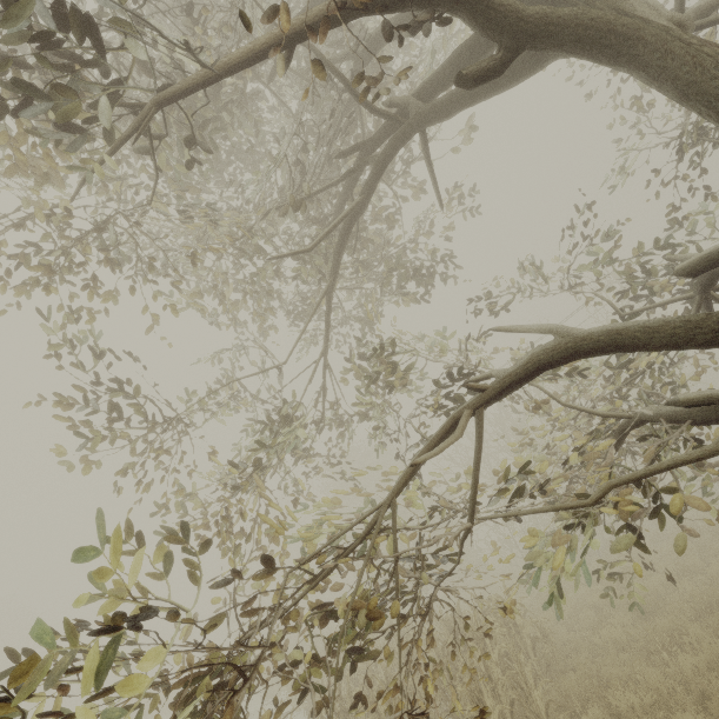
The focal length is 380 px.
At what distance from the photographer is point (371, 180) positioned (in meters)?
4.68

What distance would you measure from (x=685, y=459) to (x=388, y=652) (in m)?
3.07

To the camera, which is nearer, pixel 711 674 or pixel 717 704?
pixel 717 704

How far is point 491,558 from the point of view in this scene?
112 feet

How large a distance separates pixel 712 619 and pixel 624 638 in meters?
1.71

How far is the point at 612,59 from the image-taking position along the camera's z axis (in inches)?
103

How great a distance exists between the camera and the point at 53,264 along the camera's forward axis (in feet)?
13.5

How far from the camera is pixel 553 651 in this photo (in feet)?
27.1

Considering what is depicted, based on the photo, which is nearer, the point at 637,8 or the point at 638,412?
the point at 637,8

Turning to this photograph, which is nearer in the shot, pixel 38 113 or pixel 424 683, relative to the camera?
pixel 38 113

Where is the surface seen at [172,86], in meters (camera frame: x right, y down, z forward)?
(-1.40, -2.04, 2.83)

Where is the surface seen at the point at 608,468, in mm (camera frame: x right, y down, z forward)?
(2243, 985, 3383)

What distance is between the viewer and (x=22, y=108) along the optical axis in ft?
8.12

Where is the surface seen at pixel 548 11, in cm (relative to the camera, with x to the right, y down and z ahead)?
(125, -230, 250)

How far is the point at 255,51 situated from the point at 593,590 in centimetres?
1511

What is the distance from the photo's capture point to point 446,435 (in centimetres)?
311

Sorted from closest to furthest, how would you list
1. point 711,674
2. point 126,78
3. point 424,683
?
1. point 126,78
2. point 424,683
3. point 711,674

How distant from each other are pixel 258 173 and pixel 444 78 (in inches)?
93.1

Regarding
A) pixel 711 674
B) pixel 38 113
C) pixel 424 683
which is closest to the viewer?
pixel 38 113

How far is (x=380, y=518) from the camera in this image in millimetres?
2994

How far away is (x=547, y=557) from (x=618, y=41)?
424 centimetres

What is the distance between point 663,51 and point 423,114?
2117 mm

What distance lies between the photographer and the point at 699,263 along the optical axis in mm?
3051
